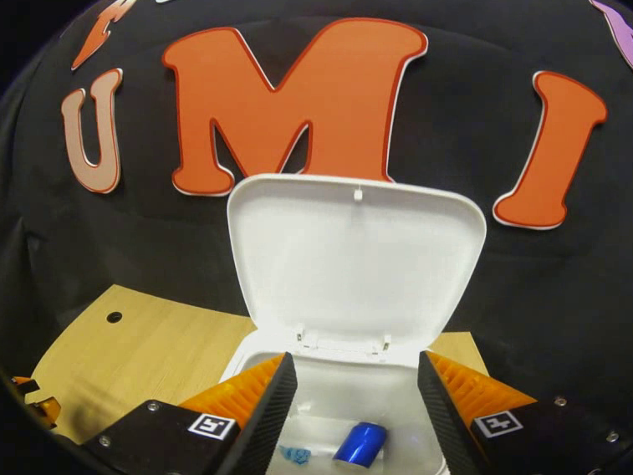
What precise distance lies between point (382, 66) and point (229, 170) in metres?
0.248

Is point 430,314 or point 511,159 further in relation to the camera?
point 511,159

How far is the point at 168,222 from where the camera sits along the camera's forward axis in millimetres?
433

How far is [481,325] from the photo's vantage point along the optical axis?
0.472 m

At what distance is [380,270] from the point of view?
190mm

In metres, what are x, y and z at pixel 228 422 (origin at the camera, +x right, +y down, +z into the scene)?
(-0.033, 0.071, 0.067)

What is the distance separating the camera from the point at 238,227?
0.192m

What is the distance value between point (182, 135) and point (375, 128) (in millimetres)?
265

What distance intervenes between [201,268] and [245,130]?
0.314 metres

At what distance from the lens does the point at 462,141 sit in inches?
10.82

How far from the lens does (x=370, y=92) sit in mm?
260

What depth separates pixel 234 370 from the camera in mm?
212

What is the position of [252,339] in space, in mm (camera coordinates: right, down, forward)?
(-69, 118, 252)

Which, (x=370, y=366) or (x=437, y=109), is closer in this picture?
(x=370, y=366)

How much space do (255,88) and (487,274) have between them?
1.575ft

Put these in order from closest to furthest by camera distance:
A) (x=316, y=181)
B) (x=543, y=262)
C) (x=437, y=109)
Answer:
1. (x=316, y=181)
2. (x=437, y=109)
3. (x=543, y=262)

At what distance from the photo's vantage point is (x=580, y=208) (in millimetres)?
276

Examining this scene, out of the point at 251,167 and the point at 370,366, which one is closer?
the point at 370,366

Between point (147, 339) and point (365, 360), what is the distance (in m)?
0.471

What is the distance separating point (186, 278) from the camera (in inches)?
20.44

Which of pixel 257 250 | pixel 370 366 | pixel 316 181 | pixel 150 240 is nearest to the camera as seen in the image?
pixel 316 181

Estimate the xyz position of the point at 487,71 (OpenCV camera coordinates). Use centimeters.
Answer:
(19.3, -23.1, 21.1)

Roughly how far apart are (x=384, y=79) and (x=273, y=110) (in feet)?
0.451
